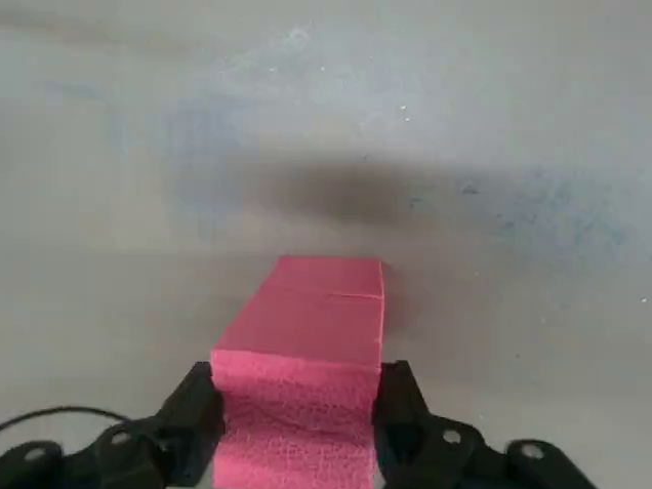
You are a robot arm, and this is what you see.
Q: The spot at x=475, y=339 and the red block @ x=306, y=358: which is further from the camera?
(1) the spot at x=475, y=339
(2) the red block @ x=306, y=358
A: (1)
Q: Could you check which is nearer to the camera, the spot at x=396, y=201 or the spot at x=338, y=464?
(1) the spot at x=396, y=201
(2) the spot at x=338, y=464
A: (2)
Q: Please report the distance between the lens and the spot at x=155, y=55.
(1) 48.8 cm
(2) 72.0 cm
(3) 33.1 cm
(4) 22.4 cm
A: (4)
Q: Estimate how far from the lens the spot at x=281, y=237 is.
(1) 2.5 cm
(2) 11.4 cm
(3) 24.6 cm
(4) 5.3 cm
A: (3)
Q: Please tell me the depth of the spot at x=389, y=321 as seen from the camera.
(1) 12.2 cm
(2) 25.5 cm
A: (2)
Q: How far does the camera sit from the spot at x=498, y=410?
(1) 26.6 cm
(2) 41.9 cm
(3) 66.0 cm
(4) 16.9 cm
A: (1)
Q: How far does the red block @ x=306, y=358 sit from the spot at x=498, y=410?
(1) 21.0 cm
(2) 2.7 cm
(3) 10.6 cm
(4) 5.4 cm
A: (1)
